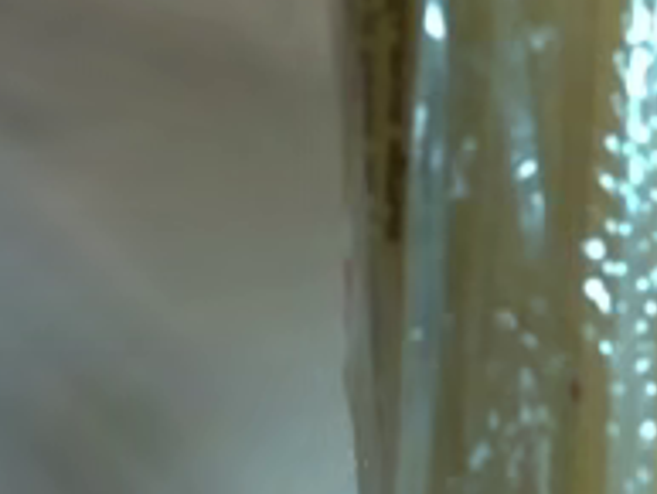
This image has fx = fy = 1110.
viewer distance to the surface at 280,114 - 38 centimeters
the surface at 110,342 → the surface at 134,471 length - 4 centimeters
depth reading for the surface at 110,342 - 35 centimeters
